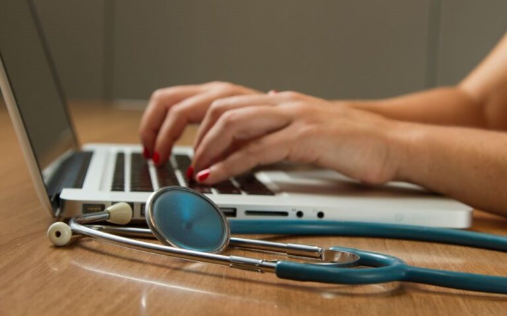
[request] Need to know the nearer one: the stethoscope chest piece or the laptop keyboard. Reply in plain English.
[reply] Comparing the stethoscope chest piece with the laptop keyboard, the nearer to the camera is the stethoscope chest piece.
[request] For the log: distance between the stethoscope chest piece located at [187, 220] and the laptop keyboard located at [173, 179], in metres? Reply in plain English.
[reply] The distance from the stethoscope chest piece located at [187, 220] to the laptop keyboard located at [173, 179] is 0.173 m.
[request] The stethoscope chest piece — how long is it, in metres? Reply in plain English.
[reply] The real-world length of the stethoscope chest piece comes to approximately 0.043 m.
